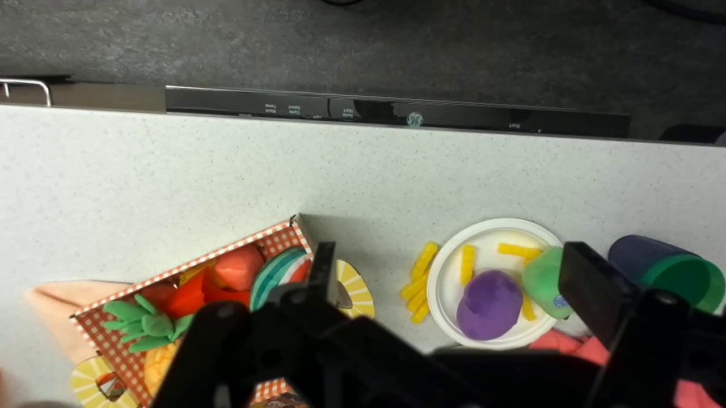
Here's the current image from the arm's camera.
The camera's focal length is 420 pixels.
<question>need distance point x=102, y=374 to the spot @ x=488, y=306</question>
<answer>430 millimeters</answer>
<question>So how far is the green toy @ x=541, y=280 from the white plate @ x=435, y=294?</question>
<answer>121 millimeters</answer>
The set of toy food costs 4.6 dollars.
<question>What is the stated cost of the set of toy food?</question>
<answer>4.6 dollars.</answer>
<question>Which is closest to the camera between point x=647, y=87 and the green toy @ x=541, y=280?</question>
<answer>the green toy @ x=541, y=280</answer>
<question>Tell me the distance between the camera and point x=9, y=181.</question>
<answer>499 millimeters</answer>
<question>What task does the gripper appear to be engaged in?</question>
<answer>It appears to be sorting or moving toy food items on a countertop.</answer>
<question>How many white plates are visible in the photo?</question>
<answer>One white plate.</answer>
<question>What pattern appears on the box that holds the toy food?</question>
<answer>The box has a red and white checked pattern.</answer>
